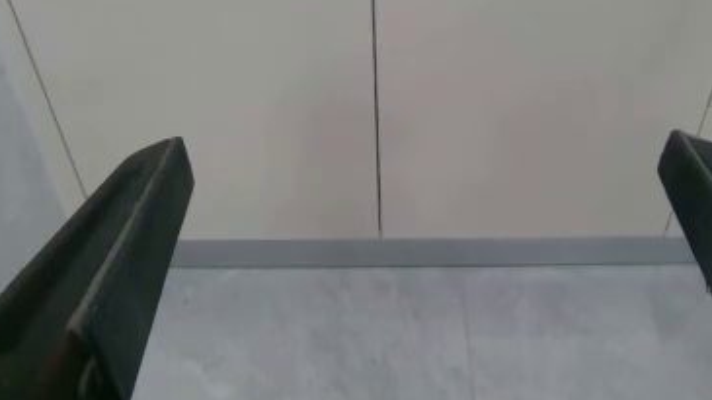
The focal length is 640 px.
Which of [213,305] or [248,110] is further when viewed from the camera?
[213,305]

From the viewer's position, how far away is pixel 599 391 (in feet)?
2.836

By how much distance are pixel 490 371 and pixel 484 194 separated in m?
0.255

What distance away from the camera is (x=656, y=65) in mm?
737

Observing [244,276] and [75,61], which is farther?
[244,276]

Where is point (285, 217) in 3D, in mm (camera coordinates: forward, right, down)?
(917, -99, 25)

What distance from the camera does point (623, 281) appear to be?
99.4 centimetres

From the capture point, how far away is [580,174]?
85.2 centimetres

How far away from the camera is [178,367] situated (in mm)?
930

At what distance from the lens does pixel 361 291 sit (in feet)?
3.329

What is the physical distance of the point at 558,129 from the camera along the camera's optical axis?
802mm

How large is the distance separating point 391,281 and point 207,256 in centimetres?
30.3

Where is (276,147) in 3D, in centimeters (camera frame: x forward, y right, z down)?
(83.3, -10.3, -6.9)

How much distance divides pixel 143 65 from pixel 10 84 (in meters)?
0.167

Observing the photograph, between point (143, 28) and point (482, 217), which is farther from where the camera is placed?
point (482, 217)

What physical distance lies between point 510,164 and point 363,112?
0.701 feet

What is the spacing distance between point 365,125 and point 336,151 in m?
0.056

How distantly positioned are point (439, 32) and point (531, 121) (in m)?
0.177

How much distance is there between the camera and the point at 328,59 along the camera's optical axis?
2.448 ft

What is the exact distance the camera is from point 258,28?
72.3 cm

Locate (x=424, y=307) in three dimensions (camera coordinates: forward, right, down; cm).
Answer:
(98.8, 10.9, 16.8)
